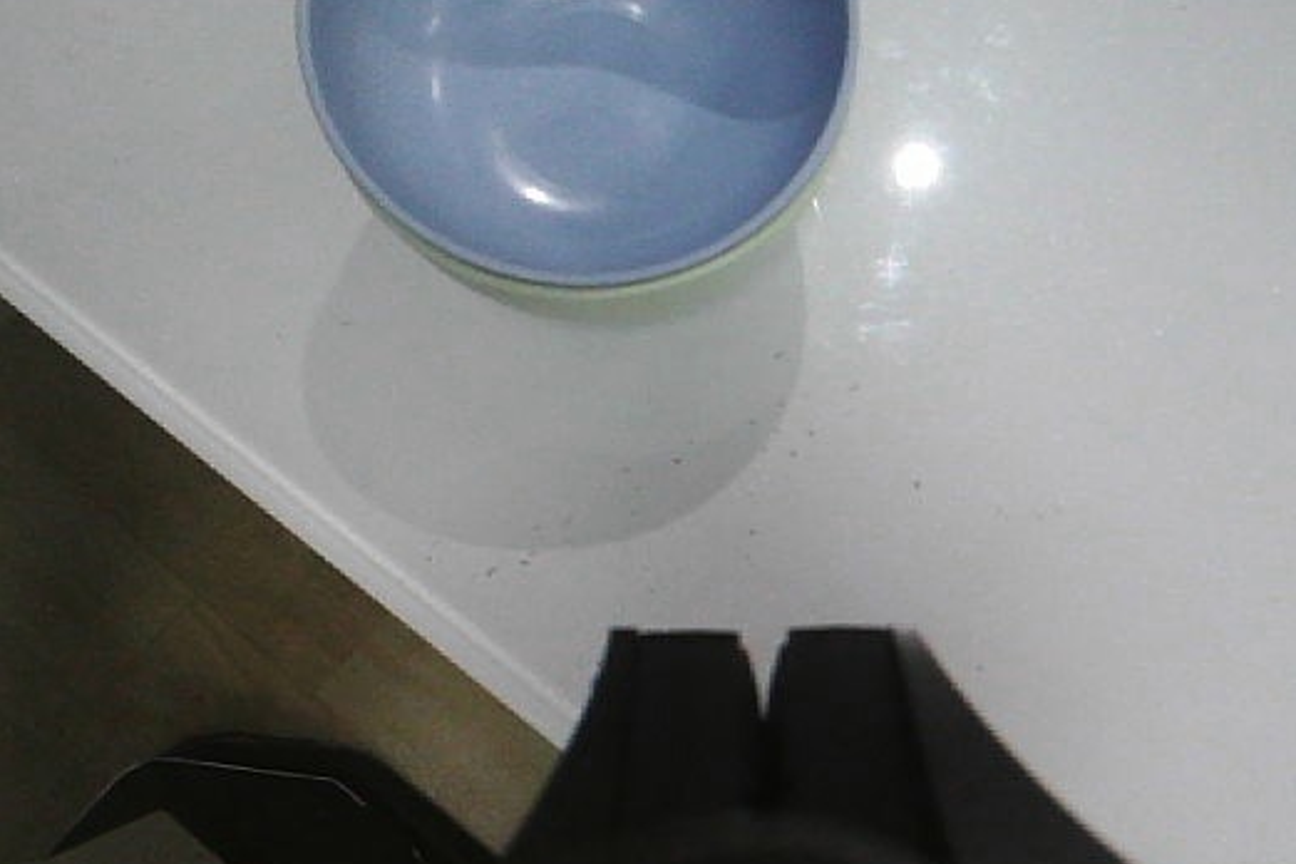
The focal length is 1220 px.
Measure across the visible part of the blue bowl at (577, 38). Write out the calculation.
Actual span ≈ 13.4 cm
Edges: (301, 58), (852, 58)
Span in pixels = 852 - 301 = 551 px
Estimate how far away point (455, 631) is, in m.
0.317
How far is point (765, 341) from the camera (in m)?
0.348
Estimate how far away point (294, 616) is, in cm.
104.5
